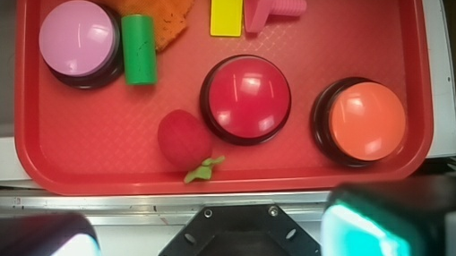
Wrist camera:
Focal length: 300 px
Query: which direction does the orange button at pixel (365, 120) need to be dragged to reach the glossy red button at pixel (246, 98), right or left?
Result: left
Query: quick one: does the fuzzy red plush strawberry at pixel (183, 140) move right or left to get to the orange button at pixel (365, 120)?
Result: right
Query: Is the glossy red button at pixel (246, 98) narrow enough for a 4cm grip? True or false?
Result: False.
